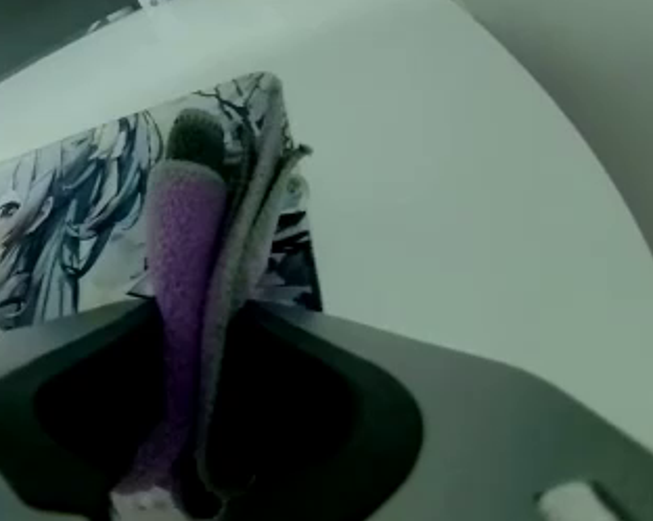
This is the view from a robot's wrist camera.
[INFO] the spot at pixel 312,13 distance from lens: 22 centimeters
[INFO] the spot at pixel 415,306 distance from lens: 14 centimeters
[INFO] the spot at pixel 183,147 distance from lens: 9 centimeters
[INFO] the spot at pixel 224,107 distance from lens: 19 centimeters
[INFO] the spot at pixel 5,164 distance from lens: 21 centimeters
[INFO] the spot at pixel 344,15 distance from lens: 21 centimeters
